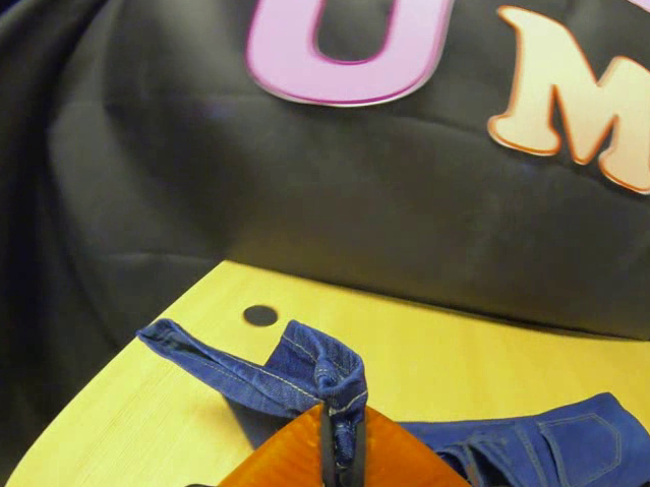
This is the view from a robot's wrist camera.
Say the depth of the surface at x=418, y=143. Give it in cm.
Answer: 38.8 cm.
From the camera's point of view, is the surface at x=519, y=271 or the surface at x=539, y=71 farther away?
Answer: The surface at x=519, y=271.
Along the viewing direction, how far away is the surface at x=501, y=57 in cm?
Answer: 30.3 cm.
